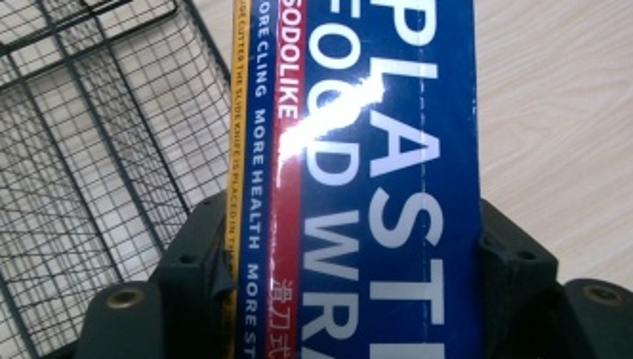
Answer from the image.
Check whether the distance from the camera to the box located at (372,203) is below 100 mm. yes
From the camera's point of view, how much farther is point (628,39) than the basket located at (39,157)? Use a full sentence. With the basket located at (39,157) set to zero depth, point (628,39) sits at 79 mm.
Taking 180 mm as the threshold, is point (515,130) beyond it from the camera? yes
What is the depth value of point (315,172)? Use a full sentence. Point (315,172) sits 81 mm from the camera.
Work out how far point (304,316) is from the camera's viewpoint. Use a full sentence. Point (304,316) is at a depth of 75 mm.
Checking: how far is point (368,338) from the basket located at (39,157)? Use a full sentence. The basket located at (39,157) lies at a distance from point (368,338) of about 357 mm.
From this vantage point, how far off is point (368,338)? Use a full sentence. The range from the camera to point (368,338) is 77 mm.
